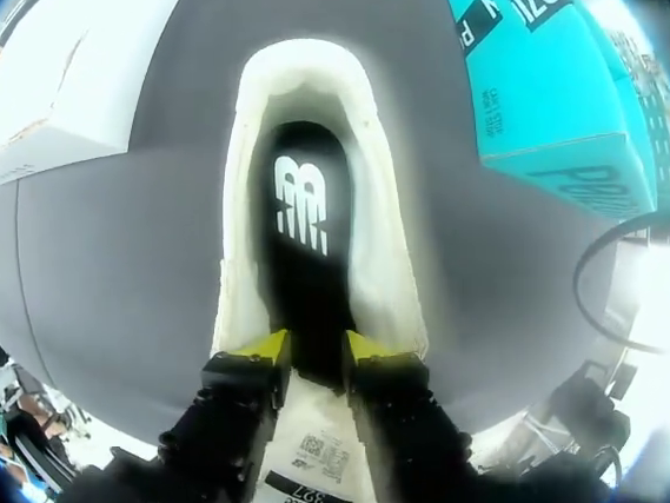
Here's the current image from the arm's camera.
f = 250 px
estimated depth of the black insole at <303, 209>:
14.4 cm.
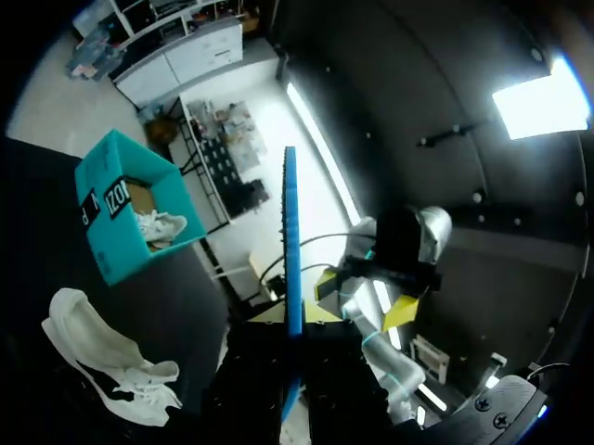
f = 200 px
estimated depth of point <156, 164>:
47.8 cm.
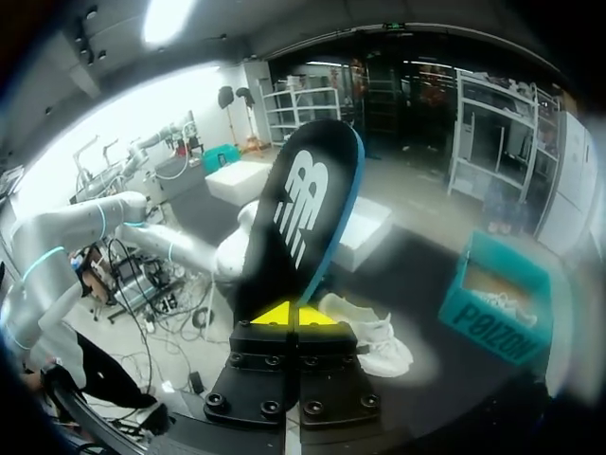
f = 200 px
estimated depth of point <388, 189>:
256.8 cm.
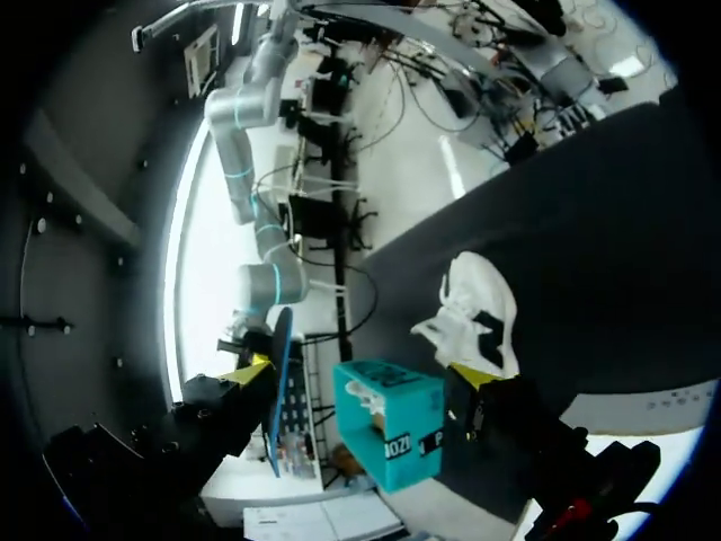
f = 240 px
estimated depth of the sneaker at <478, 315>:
34.1 cm.
